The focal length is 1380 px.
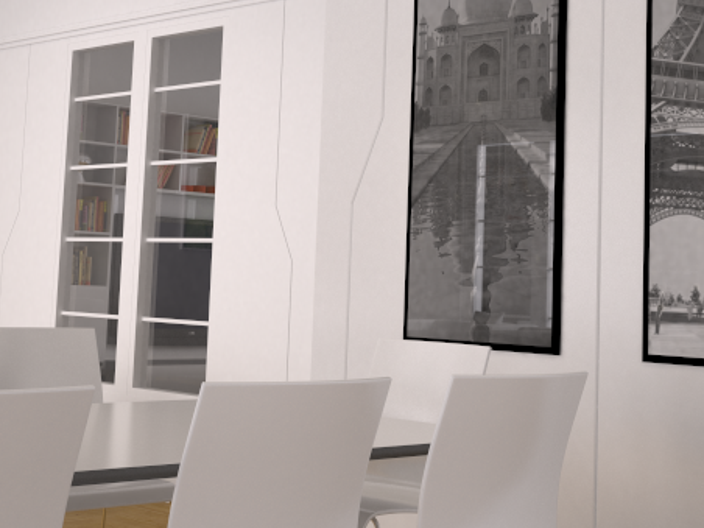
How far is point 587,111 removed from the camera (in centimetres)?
505

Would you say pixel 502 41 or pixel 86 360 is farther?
pixel 502 41

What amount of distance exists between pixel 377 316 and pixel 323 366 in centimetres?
39

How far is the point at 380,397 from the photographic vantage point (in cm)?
278

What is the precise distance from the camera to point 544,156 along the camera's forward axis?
5168 mm

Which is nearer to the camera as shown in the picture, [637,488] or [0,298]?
[637,488]

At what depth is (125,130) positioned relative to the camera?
7493mm

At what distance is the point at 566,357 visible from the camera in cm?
509

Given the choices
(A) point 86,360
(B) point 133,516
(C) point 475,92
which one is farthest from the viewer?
(B) point 133,516

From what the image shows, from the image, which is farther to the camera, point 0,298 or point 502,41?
point 0,298

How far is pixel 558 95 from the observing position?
5138 millimetres

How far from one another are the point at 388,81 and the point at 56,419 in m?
3.74

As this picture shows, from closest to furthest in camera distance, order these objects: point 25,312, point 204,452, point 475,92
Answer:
point 204,452 < point 475,92 < point 25,312

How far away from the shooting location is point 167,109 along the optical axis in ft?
23.7

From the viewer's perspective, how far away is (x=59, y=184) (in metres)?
7.84

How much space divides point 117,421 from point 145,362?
3555 mm

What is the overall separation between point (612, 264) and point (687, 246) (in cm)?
32

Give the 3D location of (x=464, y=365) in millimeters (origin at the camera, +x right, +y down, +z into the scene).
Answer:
(349, 310, 4323)

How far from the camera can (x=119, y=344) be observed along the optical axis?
7.36 meters

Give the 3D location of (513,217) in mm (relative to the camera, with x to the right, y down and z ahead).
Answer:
(614, -179, 5266)

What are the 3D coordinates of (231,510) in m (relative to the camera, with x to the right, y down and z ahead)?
(-0.22, 0.44, 2.57)

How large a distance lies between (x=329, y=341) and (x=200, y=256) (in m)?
1.25

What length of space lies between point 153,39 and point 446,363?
11.6ft
